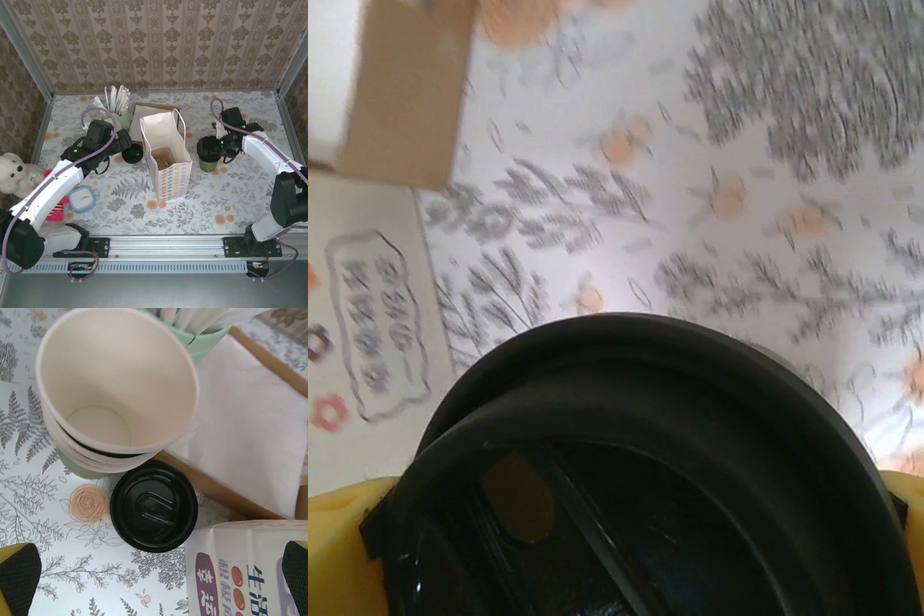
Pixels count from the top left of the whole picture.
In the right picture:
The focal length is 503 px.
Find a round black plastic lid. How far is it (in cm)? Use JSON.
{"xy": [652, 450], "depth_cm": 6.5}
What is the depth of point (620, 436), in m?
0.067
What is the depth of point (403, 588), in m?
0.081
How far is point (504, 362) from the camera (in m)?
0.085
